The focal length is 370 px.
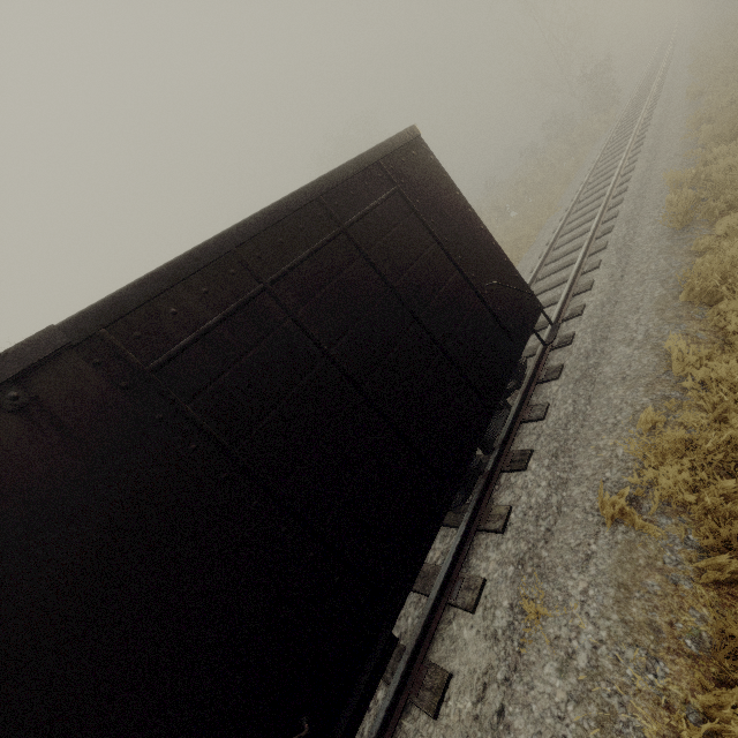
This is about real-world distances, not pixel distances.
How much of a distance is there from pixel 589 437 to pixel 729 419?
58.6 inches

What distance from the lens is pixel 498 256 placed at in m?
6.09

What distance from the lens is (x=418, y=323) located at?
15.1 ft

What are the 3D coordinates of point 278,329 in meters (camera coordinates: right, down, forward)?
(-0.86, -0.38, 3.53)

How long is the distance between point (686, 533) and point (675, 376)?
7.96ft

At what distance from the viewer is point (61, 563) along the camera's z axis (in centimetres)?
227

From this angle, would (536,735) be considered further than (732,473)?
No

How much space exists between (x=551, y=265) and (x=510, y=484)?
331 inches

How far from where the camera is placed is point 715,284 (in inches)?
235

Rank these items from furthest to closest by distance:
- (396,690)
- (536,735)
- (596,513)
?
(596,513)
(396,690)
(536,735)

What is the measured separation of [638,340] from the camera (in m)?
6.16

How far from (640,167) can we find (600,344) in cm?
1032

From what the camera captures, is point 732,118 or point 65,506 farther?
point 732,118

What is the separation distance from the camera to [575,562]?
4.05 m

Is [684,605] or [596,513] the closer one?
[684,605]

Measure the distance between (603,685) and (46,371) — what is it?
4.97 meters

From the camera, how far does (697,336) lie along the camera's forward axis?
5676 millimetres

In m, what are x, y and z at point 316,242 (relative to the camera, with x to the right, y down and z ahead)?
(-0.58, -1.39, 4.05)

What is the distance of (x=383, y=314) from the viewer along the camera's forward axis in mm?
4328

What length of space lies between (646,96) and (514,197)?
9147mm

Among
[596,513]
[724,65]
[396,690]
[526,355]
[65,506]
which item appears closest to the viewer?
[65,506]

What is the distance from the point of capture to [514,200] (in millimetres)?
25000

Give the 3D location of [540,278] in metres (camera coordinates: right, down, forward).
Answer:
(5.09, -2.69, 10.97)
